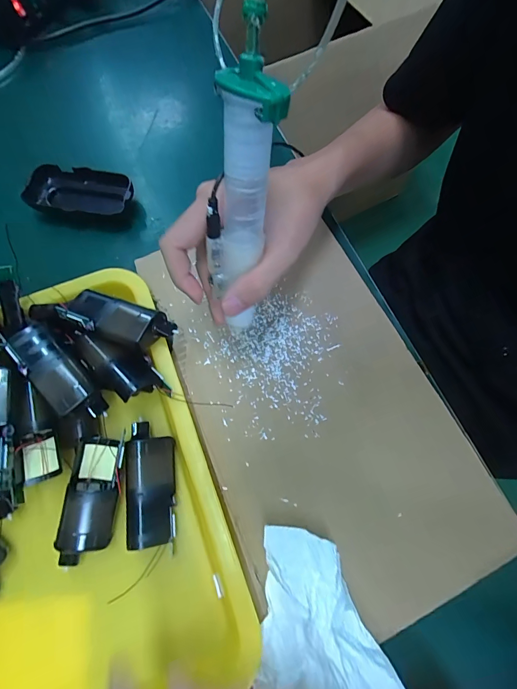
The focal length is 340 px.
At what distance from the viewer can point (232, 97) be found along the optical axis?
0.15 meters

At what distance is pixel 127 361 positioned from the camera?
27.7 cm

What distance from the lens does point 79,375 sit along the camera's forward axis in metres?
0.27

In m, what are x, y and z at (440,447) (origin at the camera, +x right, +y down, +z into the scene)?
(0.149, 0.083, 0.290)

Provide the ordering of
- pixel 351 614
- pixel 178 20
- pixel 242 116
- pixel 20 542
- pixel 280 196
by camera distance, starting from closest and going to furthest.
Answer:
1. pixel 242 116
2. pixel 280 196
3. pixel 351 614
4. pixel 20 542
5. pixel 178 20

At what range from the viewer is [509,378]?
348 millimetres

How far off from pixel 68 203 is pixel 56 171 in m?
0.03

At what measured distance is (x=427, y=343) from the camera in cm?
38.5

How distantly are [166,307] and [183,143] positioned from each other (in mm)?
540

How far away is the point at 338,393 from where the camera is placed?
305 millimetres

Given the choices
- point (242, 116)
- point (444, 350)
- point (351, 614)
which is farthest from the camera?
point (444, 350)

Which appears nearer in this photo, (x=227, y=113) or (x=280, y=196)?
(x=227, y=113)

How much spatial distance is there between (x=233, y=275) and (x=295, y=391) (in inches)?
4.85

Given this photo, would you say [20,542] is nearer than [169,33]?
Yes

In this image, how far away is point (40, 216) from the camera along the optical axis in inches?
14.45

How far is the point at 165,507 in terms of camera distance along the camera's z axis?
27.1 centimetres

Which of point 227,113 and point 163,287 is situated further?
point 163,287

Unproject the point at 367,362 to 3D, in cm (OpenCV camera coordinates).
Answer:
(9.7, 1.5, 31.2)

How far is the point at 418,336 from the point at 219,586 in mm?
305

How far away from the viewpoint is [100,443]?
28.2 centimetres

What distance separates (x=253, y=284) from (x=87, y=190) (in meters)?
0.27

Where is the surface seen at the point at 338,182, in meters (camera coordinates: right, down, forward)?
(0.062, -0.127, 0.261)

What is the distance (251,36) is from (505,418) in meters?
0.38
